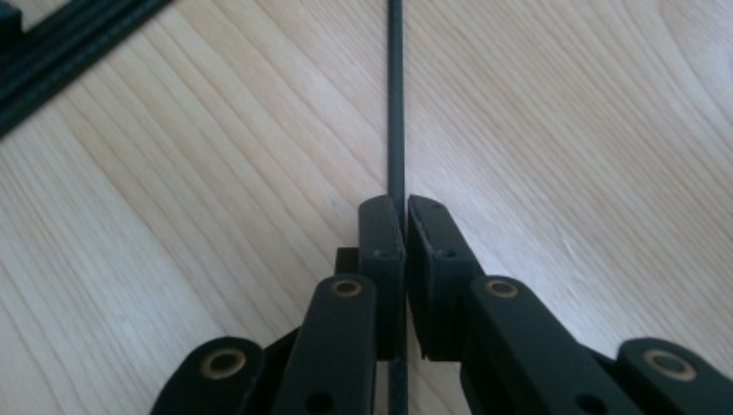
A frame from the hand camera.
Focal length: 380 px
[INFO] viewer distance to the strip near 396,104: 12.0 centimetres
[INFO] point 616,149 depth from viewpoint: 11.6 centimetres
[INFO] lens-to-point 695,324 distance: 10.5 centimetres
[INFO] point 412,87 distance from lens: 12.2 centimetres
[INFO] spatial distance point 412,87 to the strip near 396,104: 0.8 centimetres
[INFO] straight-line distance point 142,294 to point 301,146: 6.6 centimetres
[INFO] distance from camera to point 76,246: 11.5 centimetres
